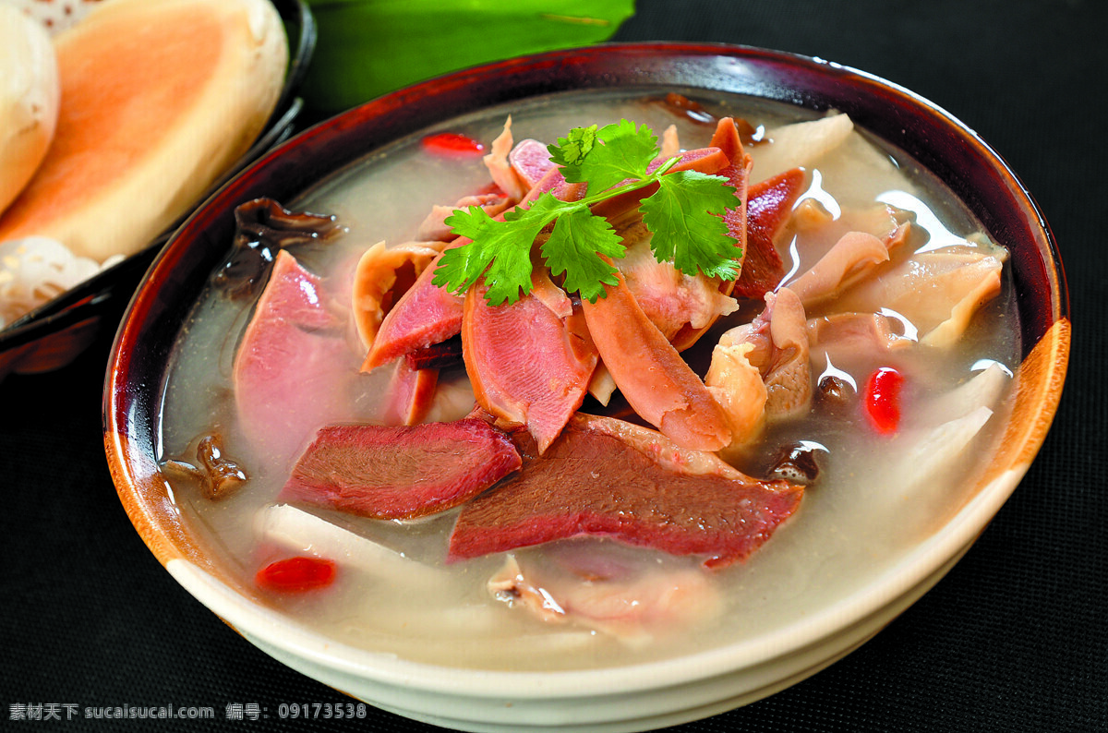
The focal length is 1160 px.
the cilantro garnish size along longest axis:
6.8 centimeters
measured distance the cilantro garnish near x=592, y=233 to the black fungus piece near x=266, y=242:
10.7 centimeters
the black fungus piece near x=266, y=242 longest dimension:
3.7 centimeters
